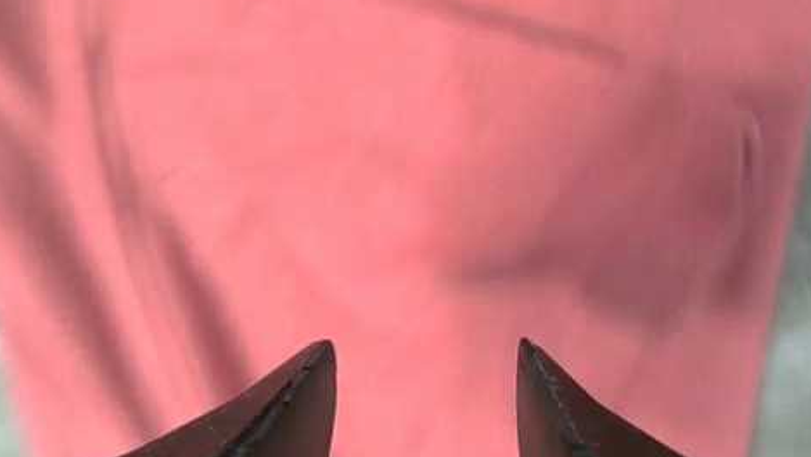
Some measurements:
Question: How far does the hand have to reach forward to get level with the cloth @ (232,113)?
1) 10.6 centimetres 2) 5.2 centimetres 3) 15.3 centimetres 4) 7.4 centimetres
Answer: 4

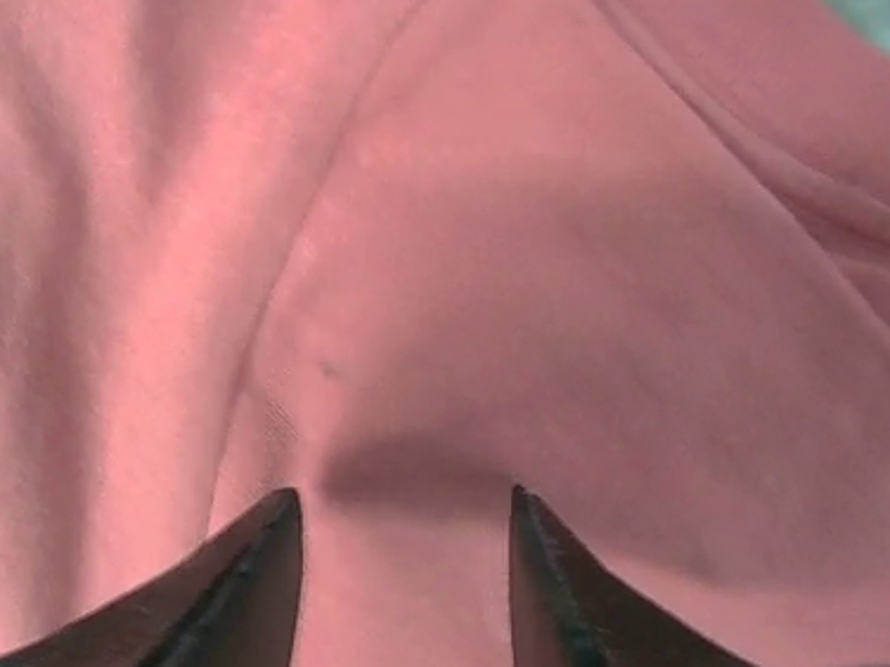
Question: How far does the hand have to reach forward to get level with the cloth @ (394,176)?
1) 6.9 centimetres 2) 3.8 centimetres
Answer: 2

